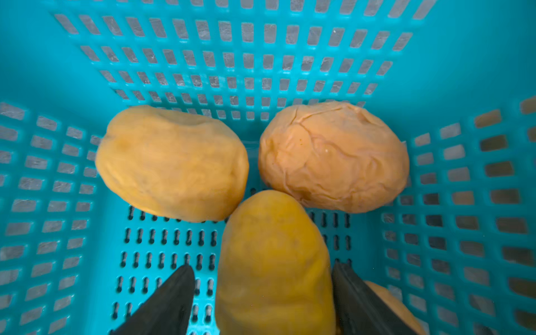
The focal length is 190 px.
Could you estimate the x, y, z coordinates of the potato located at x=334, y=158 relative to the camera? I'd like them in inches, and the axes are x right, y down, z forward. 1.4, -0.1, 3.8
